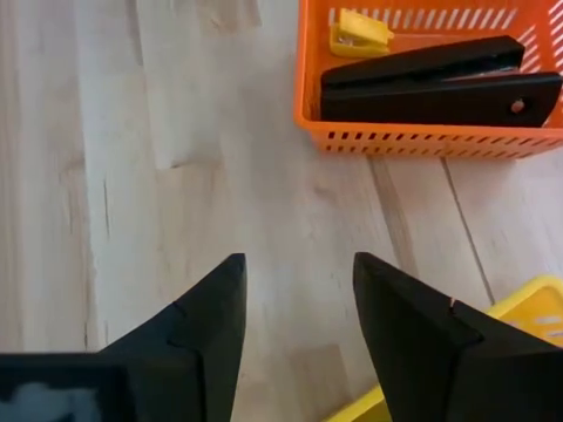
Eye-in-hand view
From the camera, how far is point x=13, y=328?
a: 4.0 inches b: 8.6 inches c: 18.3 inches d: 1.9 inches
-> b
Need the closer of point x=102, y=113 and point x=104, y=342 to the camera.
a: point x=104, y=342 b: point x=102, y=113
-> a
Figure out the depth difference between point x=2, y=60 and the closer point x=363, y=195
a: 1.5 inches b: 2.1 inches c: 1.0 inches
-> a
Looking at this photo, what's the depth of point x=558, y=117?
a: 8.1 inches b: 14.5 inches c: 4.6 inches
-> a
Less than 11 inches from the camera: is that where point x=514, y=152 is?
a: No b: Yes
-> b
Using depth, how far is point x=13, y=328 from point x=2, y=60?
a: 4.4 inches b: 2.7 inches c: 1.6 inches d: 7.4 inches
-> d
